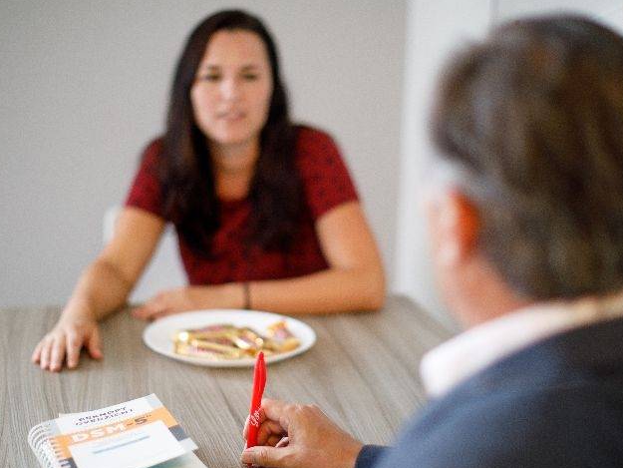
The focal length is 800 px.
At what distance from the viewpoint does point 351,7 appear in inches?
120

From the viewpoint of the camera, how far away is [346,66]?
3.07m

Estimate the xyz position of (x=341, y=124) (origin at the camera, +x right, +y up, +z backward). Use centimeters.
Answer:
(12, 43, -312)

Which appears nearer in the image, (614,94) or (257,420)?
(614,94)

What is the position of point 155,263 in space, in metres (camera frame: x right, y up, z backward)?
(-0.58, -0.11, -2.95)

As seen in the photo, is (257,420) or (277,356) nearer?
(257,420)

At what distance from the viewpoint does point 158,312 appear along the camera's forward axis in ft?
5.62

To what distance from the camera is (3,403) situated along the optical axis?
1.25 metres

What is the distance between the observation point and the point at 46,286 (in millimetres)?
2976

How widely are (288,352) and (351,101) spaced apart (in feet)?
5.92

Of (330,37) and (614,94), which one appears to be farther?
(330,37)

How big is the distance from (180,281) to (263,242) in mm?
971

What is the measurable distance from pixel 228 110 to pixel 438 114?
1444mm

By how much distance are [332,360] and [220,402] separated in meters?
0.28

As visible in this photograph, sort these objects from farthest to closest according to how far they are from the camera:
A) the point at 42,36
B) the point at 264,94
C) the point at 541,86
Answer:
the point at 42,36, the point at 264,94, the point at 541,86

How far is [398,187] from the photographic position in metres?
3.23

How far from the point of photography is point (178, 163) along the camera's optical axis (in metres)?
2.05

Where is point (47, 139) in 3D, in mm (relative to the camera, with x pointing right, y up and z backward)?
(-951, 341, -2874)

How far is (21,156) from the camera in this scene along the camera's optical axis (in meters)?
2.87

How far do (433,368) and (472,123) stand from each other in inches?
8.5

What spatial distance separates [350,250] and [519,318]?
1.32 m

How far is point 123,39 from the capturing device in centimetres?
287

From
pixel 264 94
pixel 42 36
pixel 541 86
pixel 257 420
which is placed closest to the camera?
pixel 541 86
